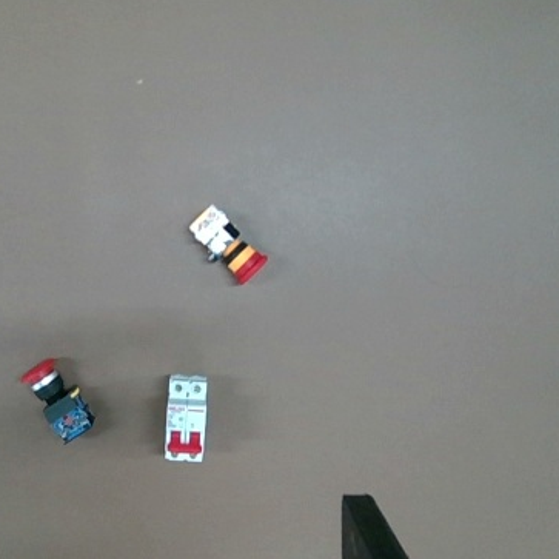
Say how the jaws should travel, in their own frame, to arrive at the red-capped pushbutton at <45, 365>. 5.5 in to the left / 2.4 in down / 16.0 in forward
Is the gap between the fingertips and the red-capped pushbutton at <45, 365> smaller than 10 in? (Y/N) N
